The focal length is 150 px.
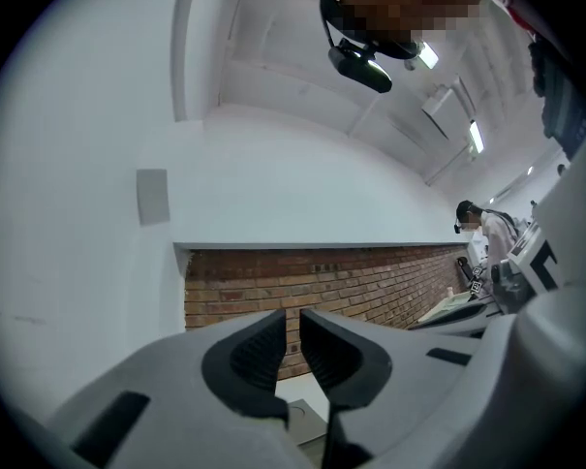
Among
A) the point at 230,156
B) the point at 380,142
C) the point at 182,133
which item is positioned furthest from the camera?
the point at 380,142

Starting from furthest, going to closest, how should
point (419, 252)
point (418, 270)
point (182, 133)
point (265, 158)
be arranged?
point (419, 252), point (418, 270), point (265, 158), point (182, 133)

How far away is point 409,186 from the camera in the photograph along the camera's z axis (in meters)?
1.674

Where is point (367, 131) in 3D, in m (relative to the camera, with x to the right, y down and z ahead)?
(1.041, -1.449, 1.678)

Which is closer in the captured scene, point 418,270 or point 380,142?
point 418,270

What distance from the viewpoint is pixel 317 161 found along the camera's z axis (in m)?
1.102

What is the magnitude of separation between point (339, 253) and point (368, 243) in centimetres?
20.5

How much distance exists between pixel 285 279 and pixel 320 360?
0.709 meters

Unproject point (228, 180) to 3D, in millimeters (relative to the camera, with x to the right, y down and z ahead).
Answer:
(-356, -298, 741)

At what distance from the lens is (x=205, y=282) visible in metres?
0.633

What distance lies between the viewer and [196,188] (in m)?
0.656

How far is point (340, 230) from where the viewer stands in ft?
2.779

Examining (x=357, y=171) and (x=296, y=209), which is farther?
(x=357, y=171)

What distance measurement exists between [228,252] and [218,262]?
0.237ft

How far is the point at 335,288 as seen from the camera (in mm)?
834

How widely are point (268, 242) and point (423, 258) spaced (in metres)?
1.728

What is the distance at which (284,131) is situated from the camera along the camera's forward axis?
3.923ft

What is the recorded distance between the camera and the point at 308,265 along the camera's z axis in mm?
849

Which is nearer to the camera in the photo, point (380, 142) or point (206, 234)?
point (206, 234)

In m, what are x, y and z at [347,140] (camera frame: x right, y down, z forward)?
(0.675, -1.169, 1.591)

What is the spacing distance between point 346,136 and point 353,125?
0.590 ft

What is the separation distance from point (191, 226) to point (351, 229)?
875 mm

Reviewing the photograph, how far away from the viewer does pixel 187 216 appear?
1.927 feet
